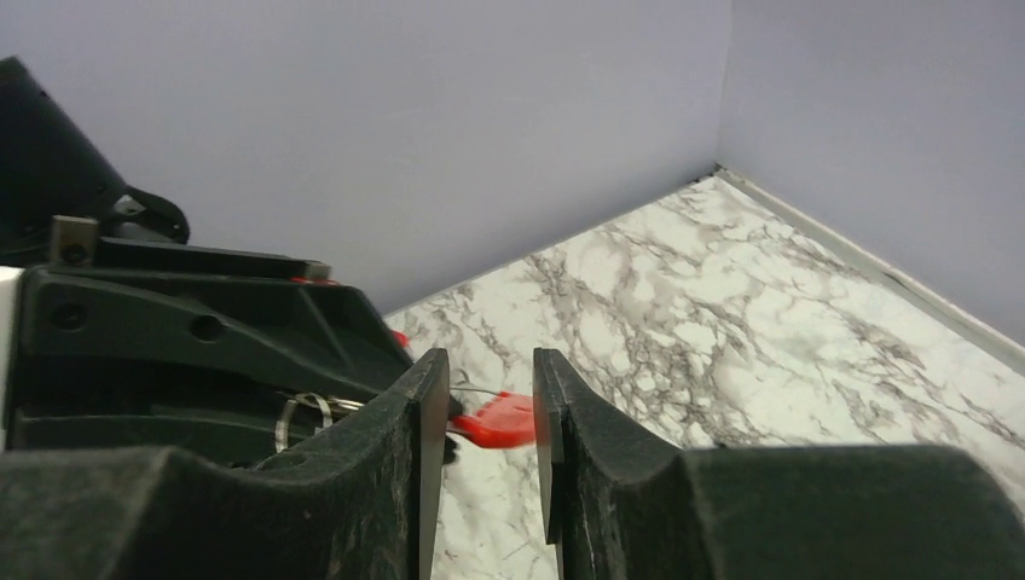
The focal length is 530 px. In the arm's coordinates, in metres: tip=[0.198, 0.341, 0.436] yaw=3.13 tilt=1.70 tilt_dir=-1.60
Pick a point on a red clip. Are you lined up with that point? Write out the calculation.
Red clip: pixel (496, 428)
Spot straight below the gripper: (510, 425)
Offset right in the image ≈ -0.004 m
Offset up in the image ≈ -0.004 m
Image right, in the arm's axes = (cos(yaw), sin(yaw)) = (cos(3.13), sin(3.13)) = (-1.000, 0.012)
Image up, in the arm's axes = (-sin(yaw), cos(yaw)) = (-0.012, -1.000)
Move = offset right × image right + offset up × image up = -0.004 × (-1.000, 0.012) + (-0.004) × (-0.012, -1.000) = (0.004, 0.004) m
New position = tip + move = (0.198, 0.341) + (0.004, 0.004) = (0.202, 0.345) m
Length of the move = √(0.004² + 0.004²) = 0.006 m
Lined up (within 0.02 m)? 0.006 < 0.02, so yes
